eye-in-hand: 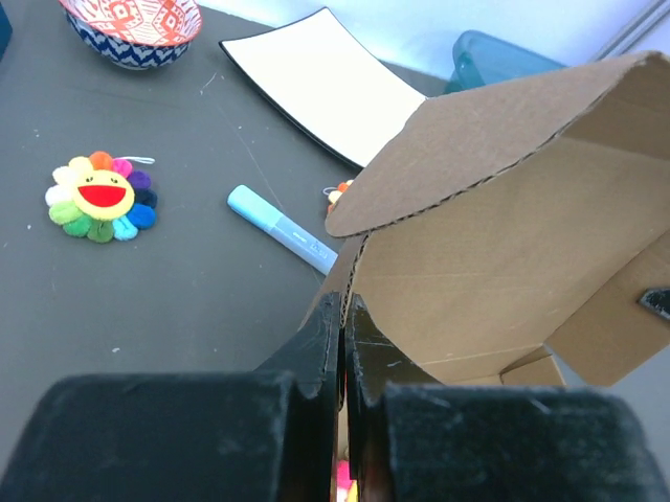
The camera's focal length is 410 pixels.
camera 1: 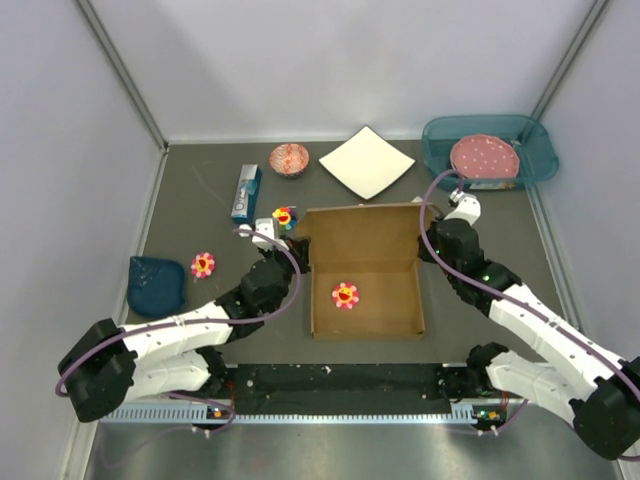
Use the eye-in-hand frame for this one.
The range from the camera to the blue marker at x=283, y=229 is 35 cm.
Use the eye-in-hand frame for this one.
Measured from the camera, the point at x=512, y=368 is 37 cm away.
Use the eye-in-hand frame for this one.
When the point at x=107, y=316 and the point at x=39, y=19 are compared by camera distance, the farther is the point at x=39, y=19.
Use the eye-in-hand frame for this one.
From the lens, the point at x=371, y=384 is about 7 cm away.
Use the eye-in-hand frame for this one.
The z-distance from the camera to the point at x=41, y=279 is 26 cm.
